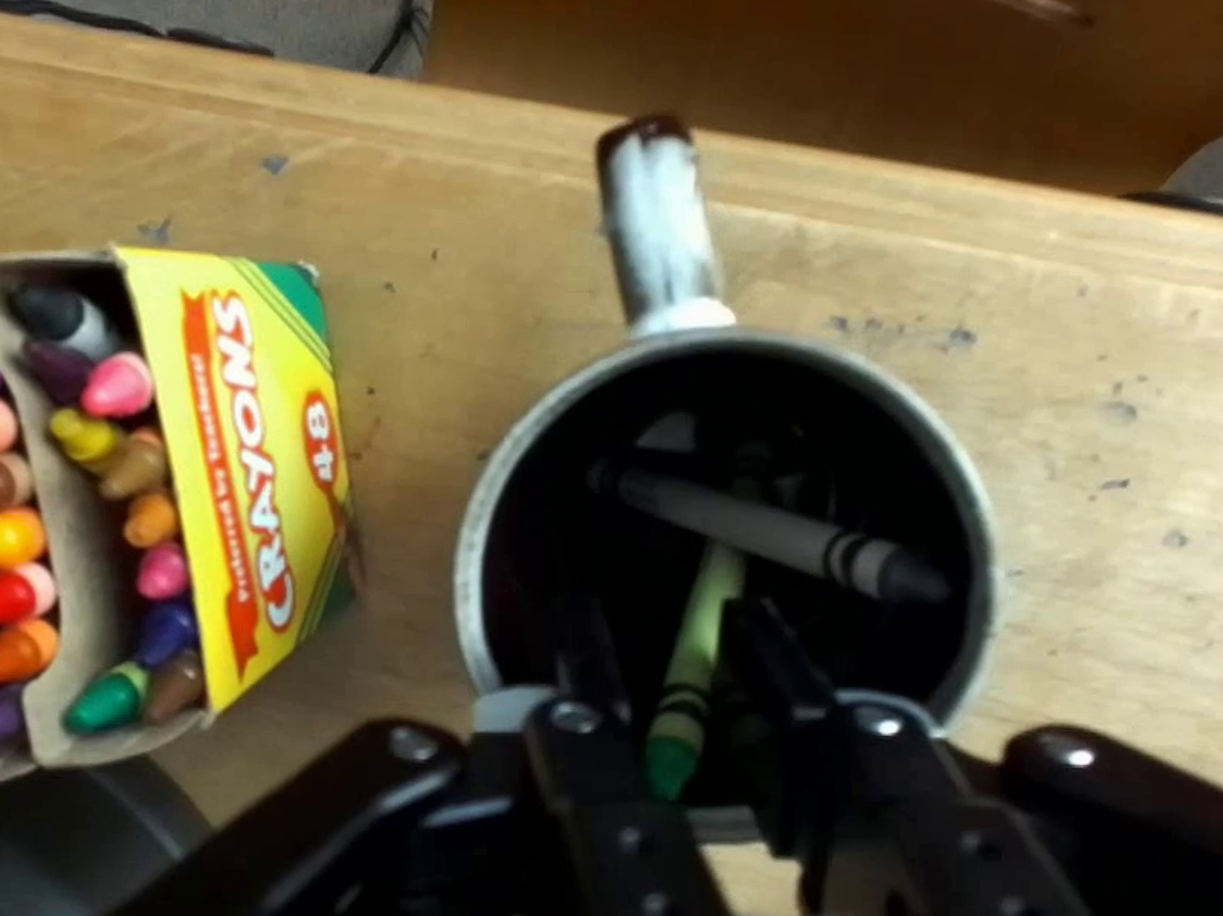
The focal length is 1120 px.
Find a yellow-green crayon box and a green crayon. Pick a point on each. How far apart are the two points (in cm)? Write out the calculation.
Yellow-green crayon box: at (258, 460), depth ≈ 20.1 cm
Green crayon: at (697, 649), depth ≈ 17.2 cm
Offset across the image ≈ 7.9 cm
Depth offset = 20.1 − 17.2 = 2.9 cm
Total distance = √(offset across the image² + depth offset²) = √(7.9² + 2.9²) = 8.4 cm
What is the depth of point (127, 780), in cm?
26.8
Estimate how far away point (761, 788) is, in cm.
14.5
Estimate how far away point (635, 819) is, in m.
0.10
